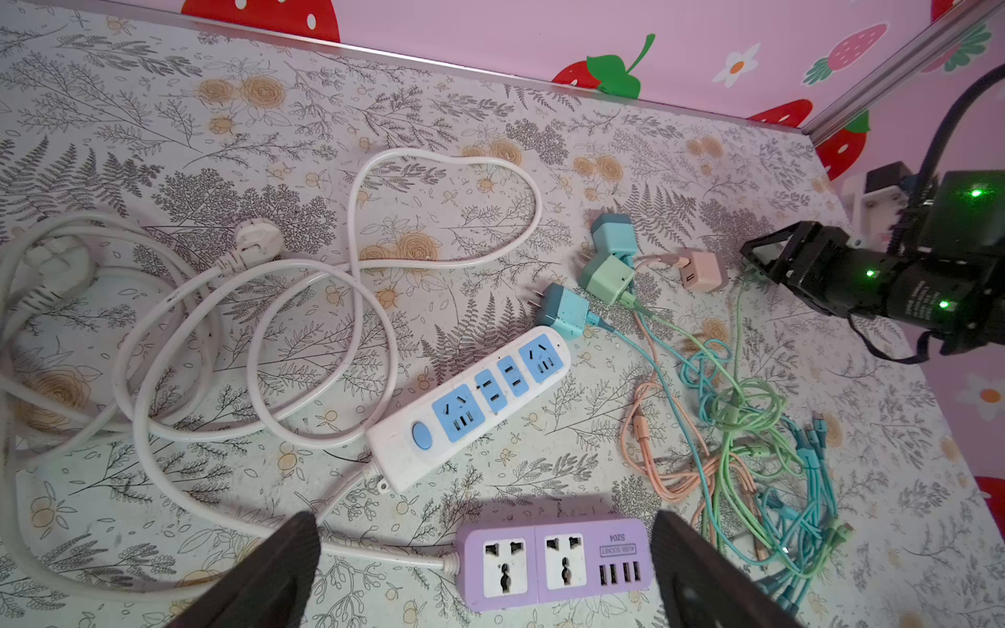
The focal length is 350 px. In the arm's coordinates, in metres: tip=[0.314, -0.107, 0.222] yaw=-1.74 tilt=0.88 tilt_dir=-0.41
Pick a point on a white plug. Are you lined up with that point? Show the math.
White plug: pixel (258, 238)
Going straight down, the gripper lands at: (421, 491)
Gap right in the picture: about -0.143 m
Gap up in the picture: about 0.177 m
Picture right, in the arm's axes = (cos(yaw), sin(yaw)) = (cos(-1.74), sin(-1.74)) = (-0.168, -0.986)
Picture up, in the arm's axes = (-sin(yaw), cos(yaw)) = (0.986, -0.168)
Move = gap right * picture right + gap up * picture up = -0.143 * (-0.168, -0.986) + 0.177 * (0.986, -0.168) = (0.199, 0.111) m
Goal = tip + move = (0.314, -0.107) + (0.199, 0.111) = (0.513, 0.004) m
Distance to move = sqrt(0.199^2 + 0.111^2) = 0.228 m
Lined up (within 0.02 m)? 0.228 >= 0.02, so no
